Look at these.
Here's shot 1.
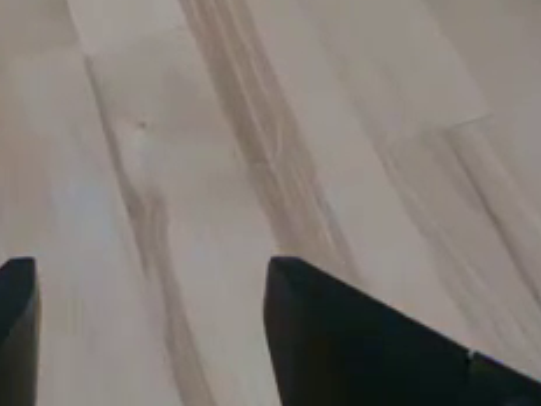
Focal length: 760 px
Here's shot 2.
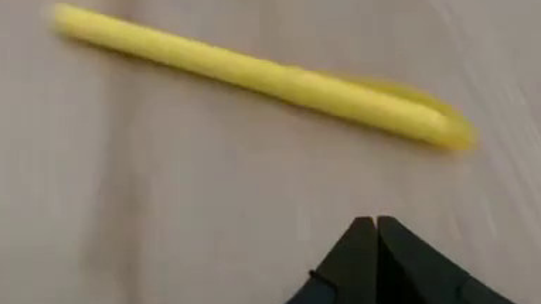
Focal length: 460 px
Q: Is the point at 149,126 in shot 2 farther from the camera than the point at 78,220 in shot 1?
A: no
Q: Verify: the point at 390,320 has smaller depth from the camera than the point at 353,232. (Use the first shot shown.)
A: yes
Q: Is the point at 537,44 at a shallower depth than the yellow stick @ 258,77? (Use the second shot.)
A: no
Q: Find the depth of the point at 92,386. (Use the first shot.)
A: 9.7 in
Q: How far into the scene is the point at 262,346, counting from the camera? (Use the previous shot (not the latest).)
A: 10.1 in
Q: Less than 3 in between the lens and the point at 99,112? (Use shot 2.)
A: no
